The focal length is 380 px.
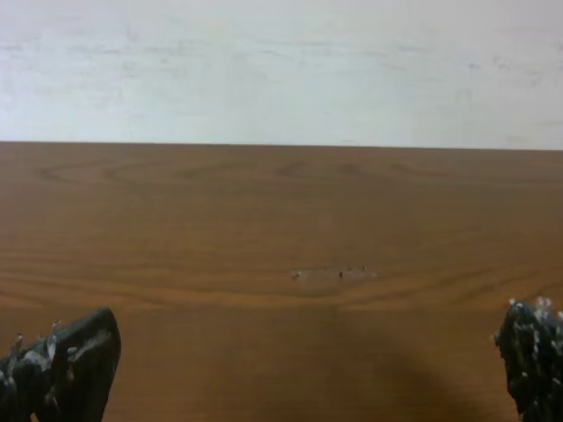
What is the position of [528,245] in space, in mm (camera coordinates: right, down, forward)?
(263, 37, 390)

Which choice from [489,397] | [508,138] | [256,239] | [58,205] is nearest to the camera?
[489,397]

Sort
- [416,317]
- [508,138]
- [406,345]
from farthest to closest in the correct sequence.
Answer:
1. [508,138]
2. [416,317]
3. [406,345]

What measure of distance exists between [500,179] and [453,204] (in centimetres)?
11.2

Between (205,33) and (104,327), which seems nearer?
(104,327)

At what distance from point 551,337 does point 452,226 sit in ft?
1.217

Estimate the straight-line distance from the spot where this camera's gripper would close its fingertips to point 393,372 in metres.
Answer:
0.206

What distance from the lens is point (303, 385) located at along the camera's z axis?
0.860 feet

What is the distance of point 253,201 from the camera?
471 mm

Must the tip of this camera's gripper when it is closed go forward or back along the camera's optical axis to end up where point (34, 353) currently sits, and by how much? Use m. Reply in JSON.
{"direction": "back", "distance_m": 0.020}

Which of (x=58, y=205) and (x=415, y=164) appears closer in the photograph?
(x=58, y=205)

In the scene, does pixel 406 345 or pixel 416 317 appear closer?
pixel 406 345

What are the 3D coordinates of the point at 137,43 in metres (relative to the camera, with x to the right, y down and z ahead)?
(-0.200, -0.234, 0.540)

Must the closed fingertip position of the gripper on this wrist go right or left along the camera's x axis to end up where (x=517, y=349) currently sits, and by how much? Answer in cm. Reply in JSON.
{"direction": "right", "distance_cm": 5.0}

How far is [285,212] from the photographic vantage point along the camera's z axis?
1.467 feet

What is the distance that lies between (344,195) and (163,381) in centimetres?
30.1

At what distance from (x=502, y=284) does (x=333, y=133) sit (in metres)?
0.342

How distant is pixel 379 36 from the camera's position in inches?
20.54

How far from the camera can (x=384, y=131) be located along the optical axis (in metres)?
0.593

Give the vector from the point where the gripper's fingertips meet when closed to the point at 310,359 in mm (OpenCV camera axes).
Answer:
(17, 75, 185)

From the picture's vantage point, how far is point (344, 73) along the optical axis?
1.800ft

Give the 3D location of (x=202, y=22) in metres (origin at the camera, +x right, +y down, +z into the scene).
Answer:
(-0.107, -0.258, 0.523)

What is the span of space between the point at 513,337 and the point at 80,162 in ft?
1.947

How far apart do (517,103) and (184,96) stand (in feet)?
1.667

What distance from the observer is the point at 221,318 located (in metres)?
0.314

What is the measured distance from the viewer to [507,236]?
40.4 cm

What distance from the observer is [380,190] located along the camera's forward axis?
19.25 inches
